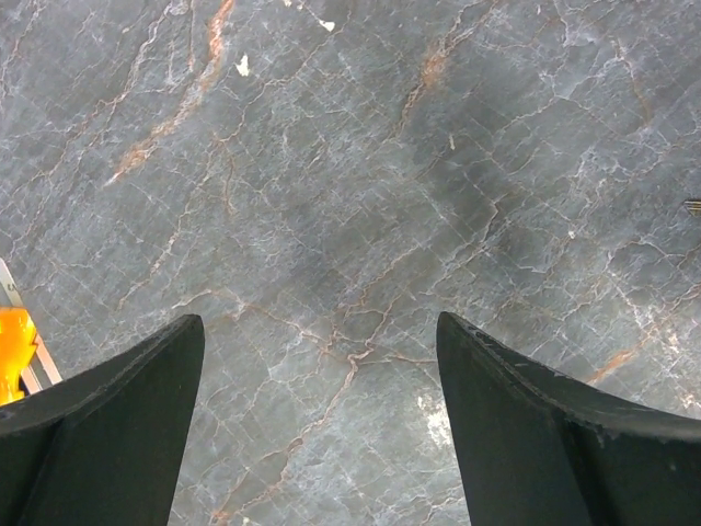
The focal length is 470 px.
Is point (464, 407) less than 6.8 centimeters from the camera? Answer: no
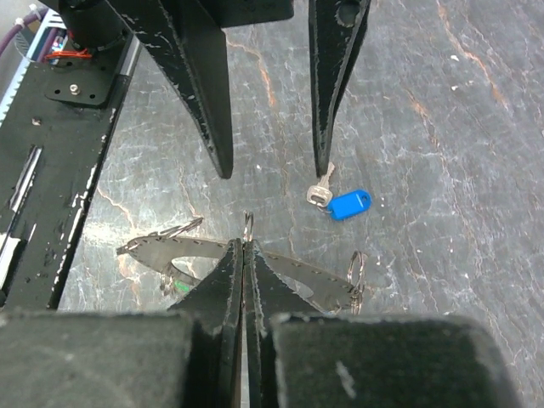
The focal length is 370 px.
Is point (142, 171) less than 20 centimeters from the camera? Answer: no
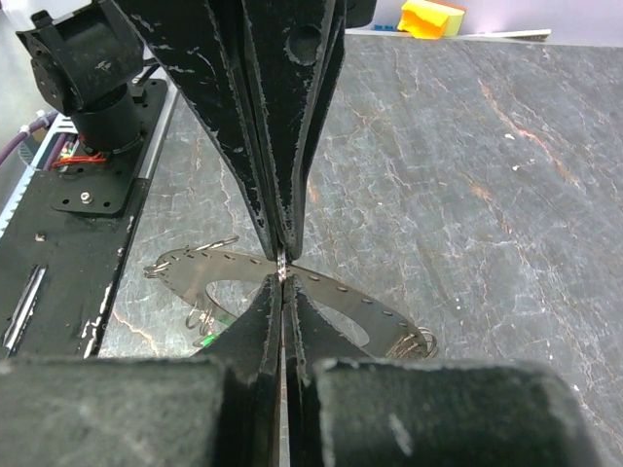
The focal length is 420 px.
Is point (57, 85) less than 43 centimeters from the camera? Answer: yes
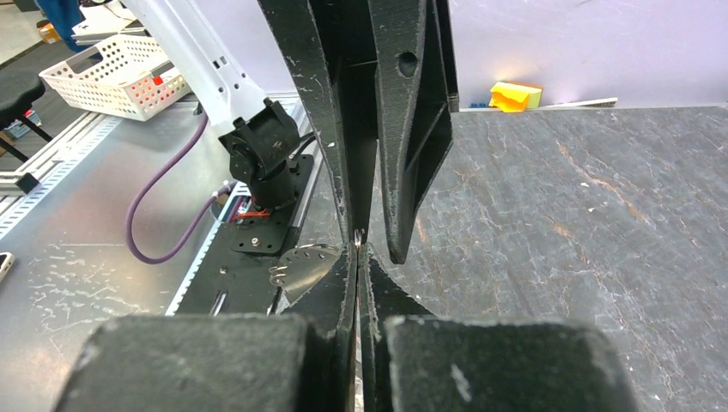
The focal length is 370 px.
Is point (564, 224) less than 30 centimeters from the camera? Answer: no
